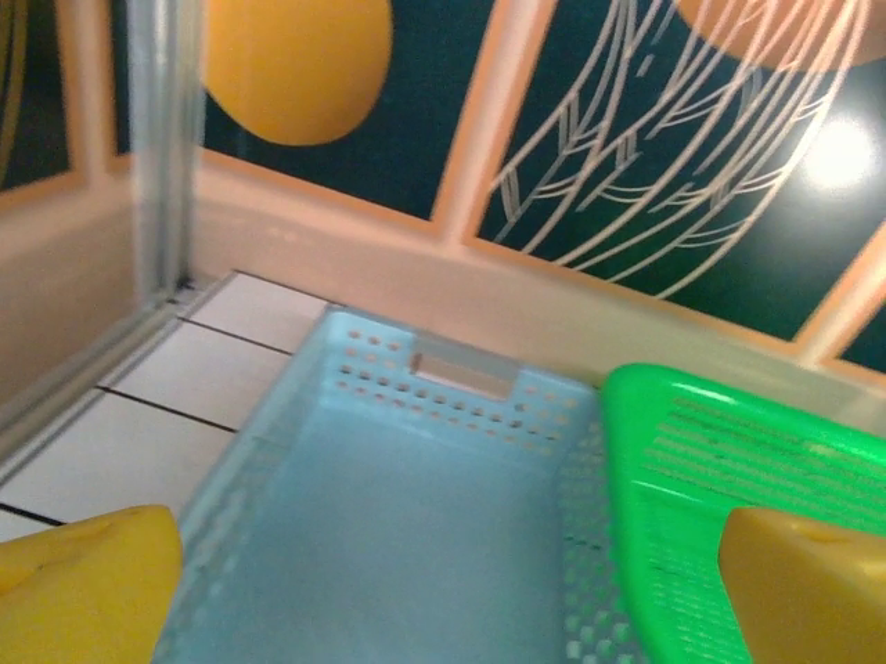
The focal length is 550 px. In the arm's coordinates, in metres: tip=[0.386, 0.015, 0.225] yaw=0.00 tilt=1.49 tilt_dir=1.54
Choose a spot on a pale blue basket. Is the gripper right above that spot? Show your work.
Pale blue basket: at (402, 484)
Where the gripper would land: below the picture
Offset right in the picture ≈ 0.031 m
Offset up in the picture ≈ 0.204 m
Picture right, in the arm's axes = (cos(yaw), sin(yaw)) = (cos(0.00), sin(0.00)) = (1.000, 0.000)
Picture up, in the arm's axes = (-sin(yaw), cos(yaw)) = (0.000, 1.000)
Move = offset right × picture right + offset up × picture up = 0.031 × (1.000, 0.000) + 0.204 × (0.000, 1.000) = (0.031, 0.204) m
Target = tip + move = (0.386, 0.015) + (0.031, 0.204) = (0.417, 0.219) m
Distance to move = √(0.031² + 0.204²) = 0.206 m
Lined up (within 0.02 m)? 0.206 ≥ 0.02, so no
